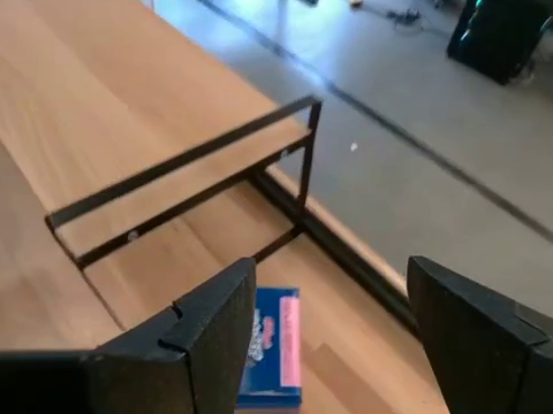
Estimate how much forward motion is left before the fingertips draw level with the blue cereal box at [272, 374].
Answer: 2.7 in more.
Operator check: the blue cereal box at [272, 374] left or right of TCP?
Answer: Left!
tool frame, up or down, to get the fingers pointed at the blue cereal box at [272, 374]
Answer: You'd move down.
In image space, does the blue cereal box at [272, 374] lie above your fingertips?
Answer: No.
